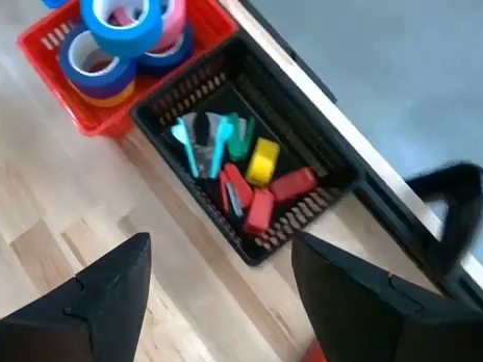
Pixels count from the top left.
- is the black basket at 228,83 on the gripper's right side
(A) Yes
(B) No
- (A)
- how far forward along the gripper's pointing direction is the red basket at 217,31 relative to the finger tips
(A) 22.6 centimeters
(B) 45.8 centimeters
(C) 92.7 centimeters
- (A)
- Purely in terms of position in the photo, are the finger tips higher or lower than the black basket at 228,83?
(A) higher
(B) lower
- (B)
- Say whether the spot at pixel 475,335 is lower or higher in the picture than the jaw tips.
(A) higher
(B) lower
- (B)
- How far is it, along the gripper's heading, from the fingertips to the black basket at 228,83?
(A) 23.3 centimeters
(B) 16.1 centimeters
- (A)
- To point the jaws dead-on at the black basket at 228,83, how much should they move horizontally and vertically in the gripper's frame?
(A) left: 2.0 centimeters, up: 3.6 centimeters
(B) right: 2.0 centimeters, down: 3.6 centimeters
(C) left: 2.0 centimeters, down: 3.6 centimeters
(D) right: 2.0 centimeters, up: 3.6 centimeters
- (D)
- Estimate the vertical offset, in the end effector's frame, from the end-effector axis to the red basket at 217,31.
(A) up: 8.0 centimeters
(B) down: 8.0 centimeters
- (A)
